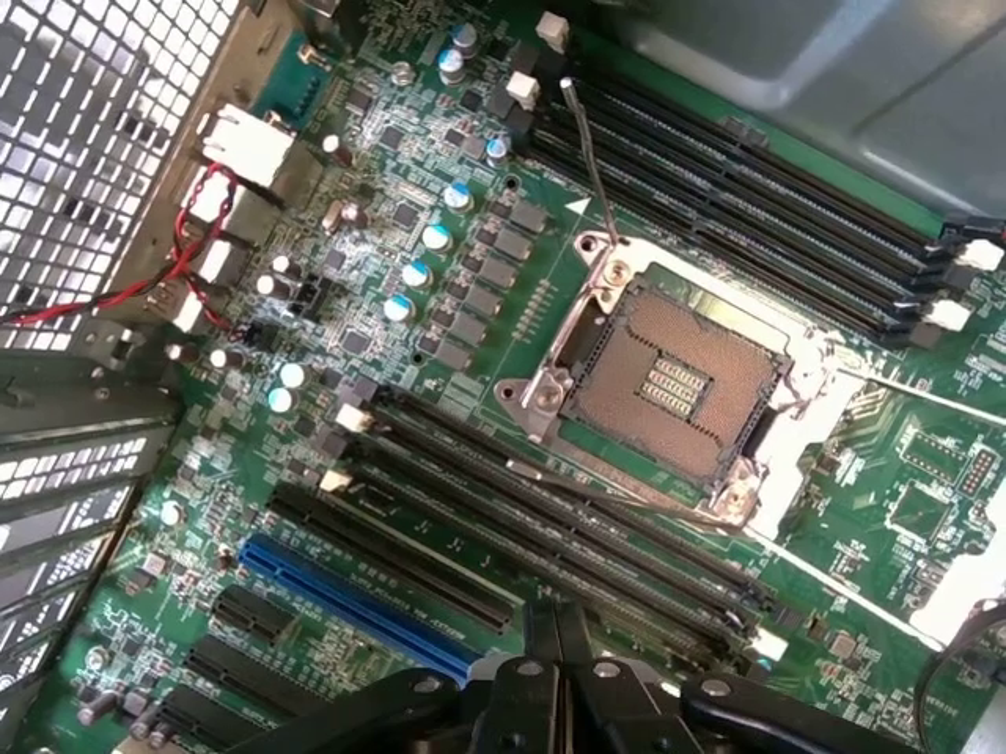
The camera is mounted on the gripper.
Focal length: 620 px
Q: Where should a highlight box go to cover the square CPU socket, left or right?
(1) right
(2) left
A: (1) right
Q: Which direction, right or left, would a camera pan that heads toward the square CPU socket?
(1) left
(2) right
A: (2) right
